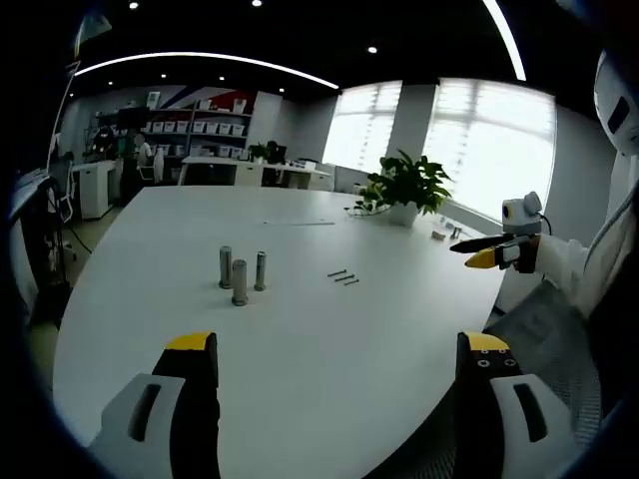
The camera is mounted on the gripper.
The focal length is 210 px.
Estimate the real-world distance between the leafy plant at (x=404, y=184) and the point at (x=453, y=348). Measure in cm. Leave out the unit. 82
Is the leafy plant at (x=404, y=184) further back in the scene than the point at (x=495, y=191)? No.
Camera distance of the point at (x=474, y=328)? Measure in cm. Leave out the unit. 33
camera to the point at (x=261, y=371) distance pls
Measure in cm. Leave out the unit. 19
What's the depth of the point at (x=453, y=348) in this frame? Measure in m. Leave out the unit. 0.27
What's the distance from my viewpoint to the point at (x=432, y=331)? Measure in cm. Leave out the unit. 31
